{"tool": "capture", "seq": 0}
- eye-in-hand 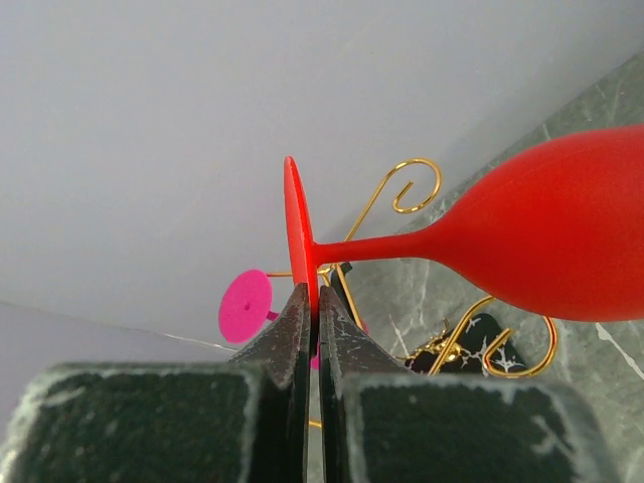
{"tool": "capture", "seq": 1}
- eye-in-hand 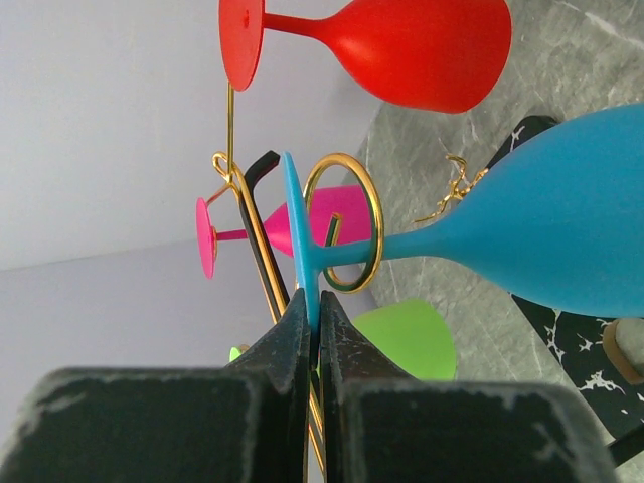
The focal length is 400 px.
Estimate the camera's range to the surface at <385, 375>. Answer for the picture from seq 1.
approx. 7.2 centimeters

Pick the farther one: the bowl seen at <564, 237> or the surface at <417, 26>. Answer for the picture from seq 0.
the surface at <417, 26>

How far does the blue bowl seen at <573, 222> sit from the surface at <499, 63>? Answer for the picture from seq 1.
approx. 17.6 centimeters

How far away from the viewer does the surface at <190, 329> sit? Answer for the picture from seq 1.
approx. 58.4 centimeters

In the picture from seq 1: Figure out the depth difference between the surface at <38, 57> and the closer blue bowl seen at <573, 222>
approx. 23.3 centimeters

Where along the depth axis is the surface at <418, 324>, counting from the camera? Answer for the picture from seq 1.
approx. 32.2 centimeters

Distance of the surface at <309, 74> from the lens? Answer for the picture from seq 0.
approx. 42.1 centimeters

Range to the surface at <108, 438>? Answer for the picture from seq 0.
approx. 3.4 centimeters

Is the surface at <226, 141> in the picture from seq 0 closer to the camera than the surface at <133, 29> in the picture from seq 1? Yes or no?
no

